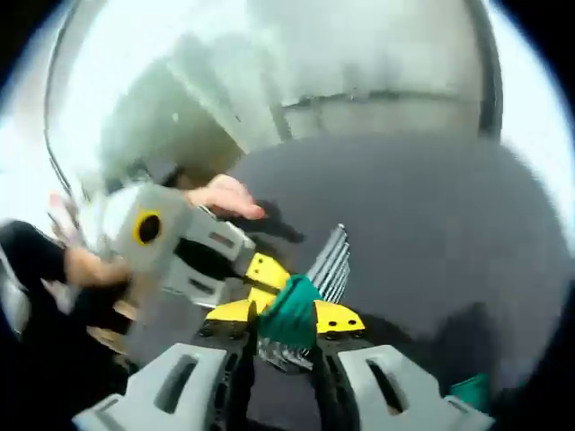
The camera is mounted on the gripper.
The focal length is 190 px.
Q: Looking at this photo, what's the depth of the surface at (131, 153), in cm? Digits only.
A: 63.2
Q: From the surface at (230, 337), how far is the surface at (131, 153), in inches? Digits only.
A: 37.6
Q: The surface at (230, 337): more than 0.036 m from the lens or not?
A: Yes.
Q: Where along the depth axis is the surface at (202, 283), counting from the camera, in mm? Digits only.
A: 129
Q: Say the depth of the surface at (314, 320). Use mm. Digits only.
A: 90
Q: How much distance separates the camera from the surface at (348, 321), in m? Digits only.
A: 0.080
